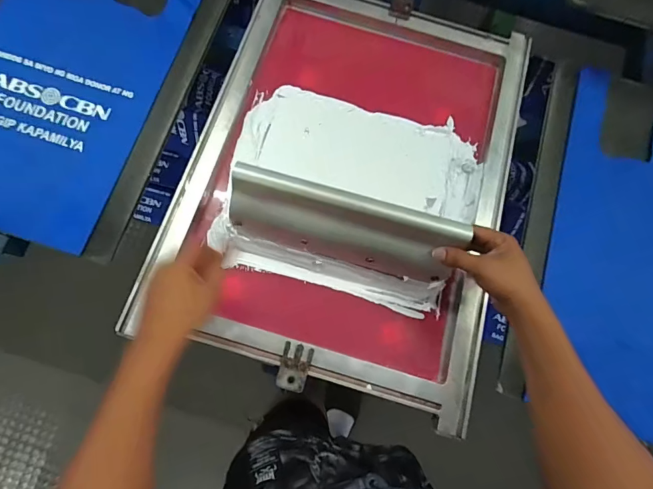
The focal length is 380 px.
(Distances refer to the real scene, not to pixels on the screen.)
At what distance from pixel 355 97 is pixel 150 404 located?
0.567 m

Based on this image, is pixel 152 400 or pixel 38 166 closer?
pixel 152 400

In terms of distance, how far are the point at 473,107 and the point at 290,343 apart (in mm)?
491

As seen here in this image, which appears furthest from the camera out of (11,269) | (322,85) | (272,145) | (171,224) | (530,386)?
(11,269)

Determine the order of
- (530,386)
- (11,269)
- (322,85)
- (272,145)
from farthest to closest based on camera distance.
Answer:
1. (11,269)
2. (322,85)
3. (272,145)
4. (530,386)

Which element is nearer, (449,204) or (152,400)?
(152,400)

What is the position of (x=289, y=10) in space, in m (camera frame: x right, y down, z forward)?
(-0.068, -0.426, 0.677)

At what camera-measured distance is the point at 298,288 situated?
56.3cm

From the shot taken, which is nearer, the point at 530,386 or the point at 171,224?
the point at 530,386

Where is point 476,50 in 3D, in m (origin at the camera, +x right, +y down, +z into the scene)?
(0.261, -0.339, 0.661)

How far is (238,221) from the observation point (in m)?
0.505

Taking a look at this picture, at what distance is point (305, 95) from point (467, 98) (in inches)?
10.86

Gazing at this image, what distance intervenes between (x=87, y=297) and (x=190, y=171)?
1162 millimetres

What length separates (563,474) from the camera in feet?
1.238

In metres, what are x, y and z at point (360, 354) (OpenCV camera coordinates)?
(0.049, 0.161, 0.556)

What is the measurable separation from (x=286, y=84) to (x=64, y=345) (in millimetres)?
1394

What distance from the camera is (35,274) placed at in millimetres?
1336

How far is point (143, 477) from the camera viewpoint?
0.329 meters

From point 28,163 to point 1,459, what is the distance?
3.979ft

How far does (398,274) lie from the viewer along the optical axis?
529 mm

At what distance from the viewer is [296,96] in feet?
2.045

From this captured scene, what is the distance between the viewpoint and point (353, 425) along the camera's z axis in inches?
49.79

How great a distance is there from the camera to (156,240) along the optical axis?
0.530m
